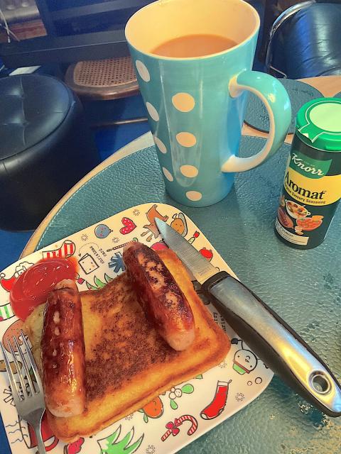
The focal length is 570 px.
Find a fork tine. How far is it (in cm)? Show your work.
Position in the image: (32, 362)
Edge pixels: (20, 330), (41, 390)
Span in the image = sqrt((41 - 20)^2 + (390 - 330)^2) = 64 px
Real span ≈ 4.2 cm
Distance from the camera = focal length * real span / span in the image = 570 * 4.2 / 64 = 37.4 cm
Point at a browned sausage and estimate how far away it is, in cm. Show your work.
Position in the image: (64, 352)
Edge pixels: (64, 279), (64, 416)
Span in the image = 416 - 279 = 137 px
Real span ≈ 8.5 cm
Distance from the camera = focal length * real span / span in the image = 570 * 8.5 / 137 = 35.4 cm
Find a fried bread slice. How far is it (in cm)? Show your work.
Position in the image: (131, 352)
Edge pixels: (48, 412), (202, 303)
Span in the image = sqrt((202 - 48)^2 + (412 - 303)^2) = 189 px
Real span ≈ 12.7 cm
Distance from the camera = focal length * real span / span in the image = 570 * 12.7 / 189 = 38.3 cm
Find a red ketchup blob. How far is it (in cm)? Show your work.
Position in the image: (38, 284)
Edge pixels: (12, 307), (69, 259)
Span in the image = sqrt((69 - 12)^2 + (307 - 259)^2) = 75 px
Real span ≈ 5.6 cm
Distance from the camera = focal length * real span / span in the image = 570 * 5.6 / 75 = 42.6 cm
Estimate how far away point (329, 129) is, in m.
0.35
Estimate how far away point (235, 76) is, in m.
0.38
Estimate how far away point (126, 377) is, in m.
0.38
